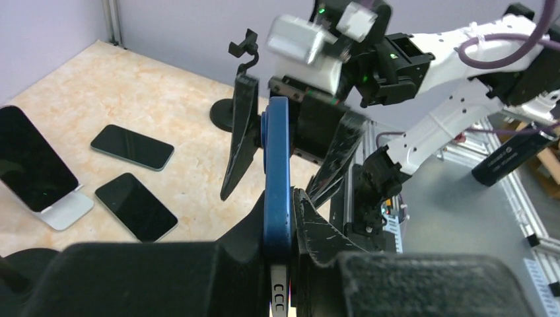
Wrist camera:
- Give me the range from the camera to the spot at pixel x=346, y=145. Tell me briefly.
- About 24.5 centimetres.
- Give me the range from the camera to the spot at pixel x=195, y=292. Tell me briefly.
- About 3.4 centimetres.
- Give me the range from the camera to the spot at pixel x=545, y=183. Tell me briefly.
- About 242.4 centimetres.
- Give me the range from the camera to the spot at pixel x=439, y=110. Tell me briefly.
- About 50.7 centimetres.
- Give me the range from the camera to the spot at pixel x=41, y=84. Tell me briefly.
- About 62.6 centimetres.
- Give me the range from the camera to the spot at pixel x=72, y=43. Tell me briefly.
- About 69.6 centimetres.
